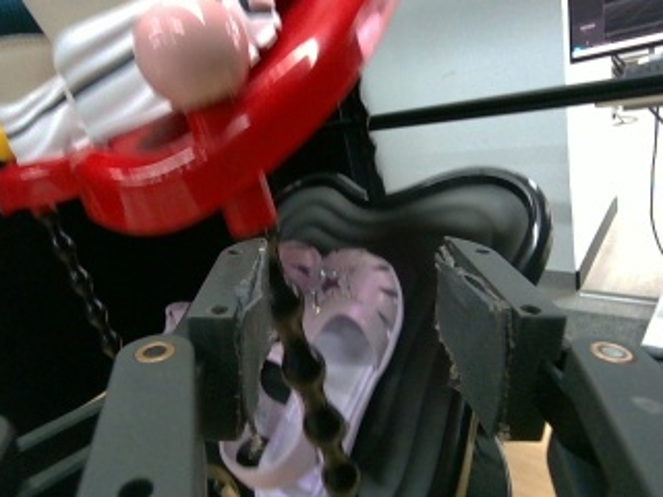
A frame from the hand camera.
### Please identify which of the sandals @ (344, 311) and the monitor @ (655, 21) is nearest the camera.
The sandals

